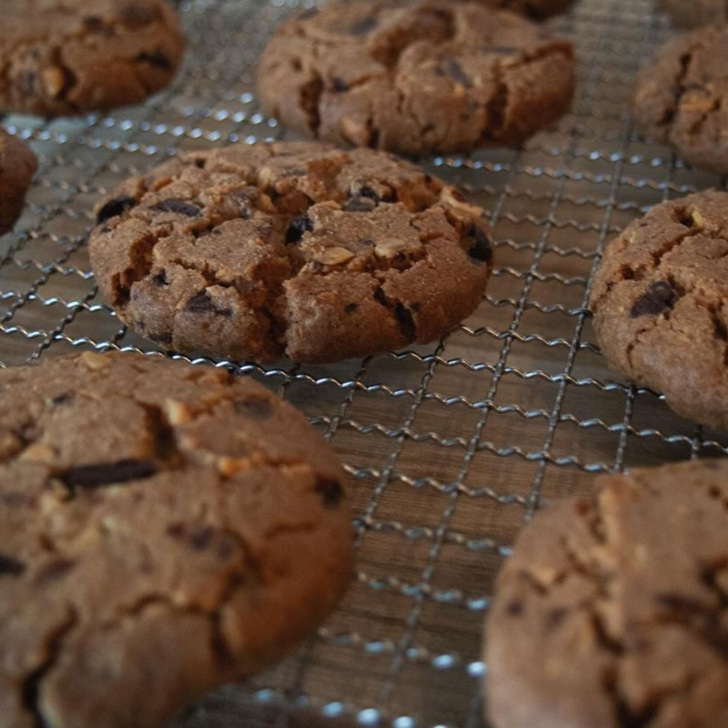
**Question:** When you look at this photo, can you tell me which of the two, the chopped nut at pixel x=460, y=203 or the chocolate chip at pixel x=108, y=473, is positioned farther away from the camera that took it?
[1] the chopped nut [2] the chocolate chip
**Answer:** 1

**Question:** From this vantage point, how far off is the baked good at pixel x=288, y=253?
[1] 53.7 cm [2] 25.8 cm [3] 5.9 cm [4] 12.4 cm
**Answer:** 2

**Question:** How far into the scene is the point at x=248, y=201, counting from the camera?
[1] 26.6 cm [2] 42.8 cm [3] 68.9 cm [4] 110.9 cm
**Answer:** 1

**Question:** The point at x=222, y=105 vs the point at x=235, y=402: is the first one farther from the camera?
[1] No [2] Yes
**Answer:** 2

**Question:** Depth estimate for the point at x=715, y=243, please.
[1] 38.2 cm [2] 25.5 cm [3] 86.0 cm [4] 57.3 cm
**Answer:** 2

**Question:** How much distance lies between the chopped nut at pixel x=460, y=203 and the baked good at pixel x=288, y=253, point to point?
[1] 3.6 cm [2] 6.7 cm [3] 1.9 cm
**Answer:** 1

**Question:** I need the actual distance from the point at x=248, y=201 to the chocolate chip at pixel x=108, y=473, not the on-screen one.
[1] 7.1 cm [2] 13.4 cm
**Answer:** 1

